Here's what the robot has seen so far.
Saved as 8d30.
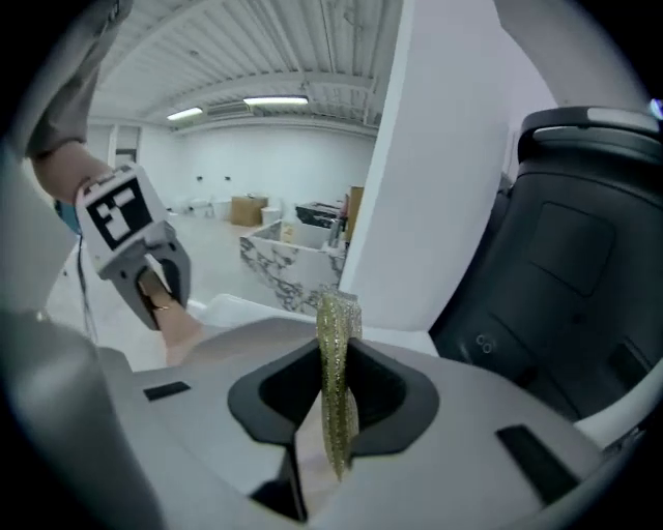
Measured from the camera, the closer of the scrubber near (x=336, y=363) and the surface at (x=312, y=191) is the scrubber near (x=336, y=363).
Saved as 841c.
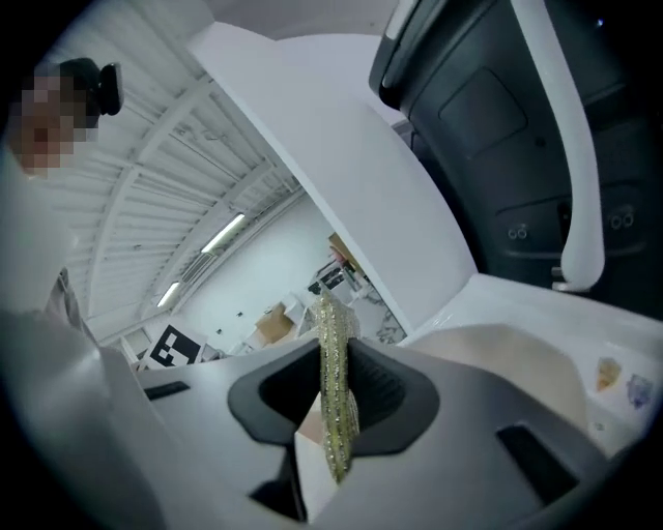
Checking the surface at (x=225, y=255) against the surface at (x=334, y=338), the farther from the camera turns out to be the surface at (x=225, y=255).
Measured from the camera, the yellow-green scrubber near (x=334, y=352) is 9 cm away.
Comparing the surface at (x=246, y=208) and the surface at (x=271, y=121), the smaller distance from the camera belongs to the surface at (x=271, y=121).
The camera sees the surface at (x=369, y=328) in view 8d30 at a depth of 31 cm.
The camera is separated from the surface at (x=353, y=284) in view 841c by 88 cm.
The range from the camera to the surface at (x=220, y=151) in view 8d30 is 327 cm.
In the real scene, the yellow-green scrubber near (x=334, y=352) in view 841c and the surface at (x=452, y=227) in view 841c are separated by 40 cm, point to point.
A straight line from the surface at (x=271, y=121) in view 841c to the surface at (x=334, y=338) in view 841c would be 45 cm long.
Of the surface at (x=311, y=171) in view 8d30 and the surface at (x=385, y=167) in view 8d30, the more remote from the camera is the surface at (x=311, y=171) in view 8d30.
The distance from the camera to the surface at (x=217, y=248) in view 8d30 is 241 cm.
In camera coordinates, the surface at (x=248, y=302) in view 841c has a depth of 411 cm.
